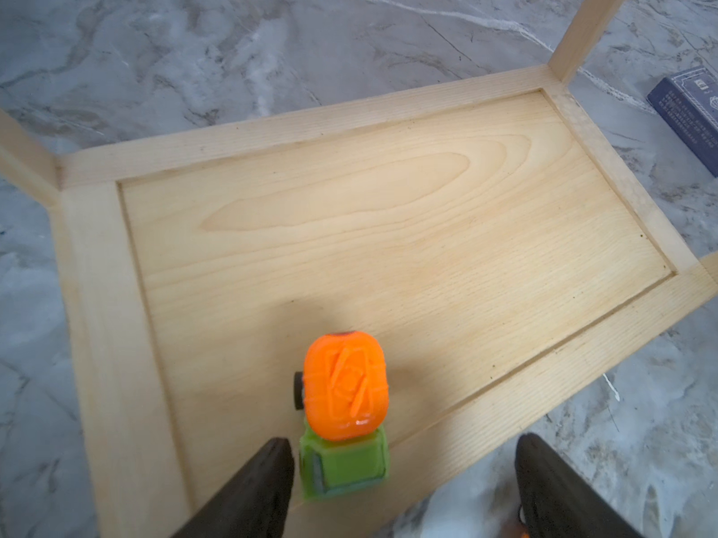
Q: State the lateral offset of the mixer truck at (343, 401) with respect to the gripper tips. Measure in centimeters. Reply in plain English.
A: Looks like 1.7 centimeters left.
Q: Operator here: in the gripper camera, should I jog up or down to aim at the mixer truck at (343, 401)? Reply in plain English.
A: Up.
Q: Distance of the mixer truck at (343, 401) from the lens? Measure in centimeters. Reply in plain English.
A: Approximately 8.6 centimeters.
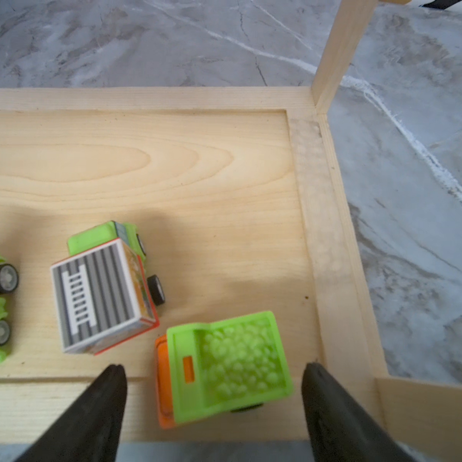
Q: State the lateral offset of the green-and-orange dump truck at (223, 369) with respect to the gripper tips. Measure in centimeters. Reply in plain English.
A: Looks like 0.2 centimeters right.
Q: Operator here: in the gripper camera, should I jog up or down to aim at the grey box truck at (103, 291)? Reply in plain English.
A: Up.
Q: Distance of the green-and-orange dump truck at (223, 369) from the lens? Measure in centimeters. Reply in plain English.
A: Approximately 9.4 centimeters.
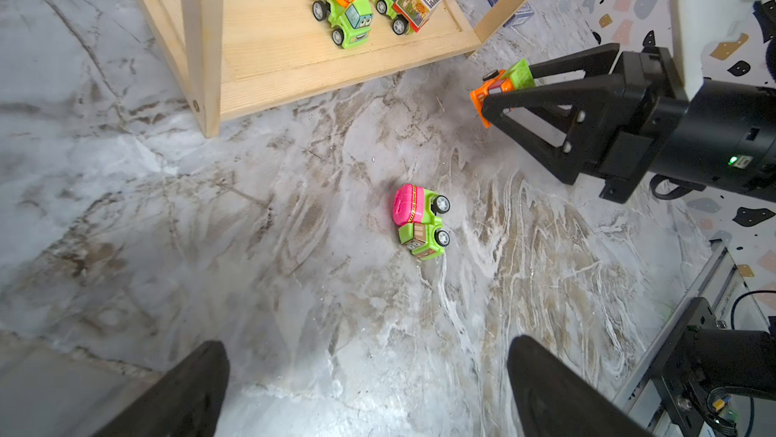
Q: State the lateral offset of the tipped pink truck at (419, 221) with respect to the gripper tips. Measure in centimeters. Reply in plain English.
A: Looks like 3.8 centimeters right.
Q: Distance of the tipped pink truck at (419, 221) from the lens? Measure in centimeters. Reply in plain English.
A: Approximately 21.1 centimeters.
